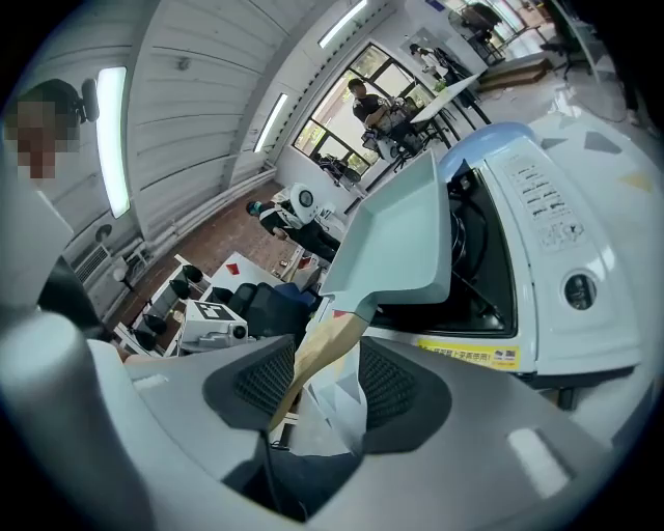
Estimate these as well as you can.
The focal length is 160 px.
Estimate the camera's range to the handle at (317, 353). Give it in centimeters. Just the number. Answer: 10.1
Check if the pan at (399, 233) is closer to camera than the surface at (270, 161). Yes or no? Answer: Yes
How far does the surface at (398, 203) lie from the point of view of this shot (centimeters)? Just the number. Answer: 22.9
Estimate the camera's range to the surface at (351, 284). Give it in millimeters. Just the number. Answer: 218
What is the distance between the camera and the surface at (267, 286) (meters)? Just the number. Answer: 1.491
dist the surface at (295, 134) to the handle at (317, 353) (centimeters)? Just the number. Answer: 502.0
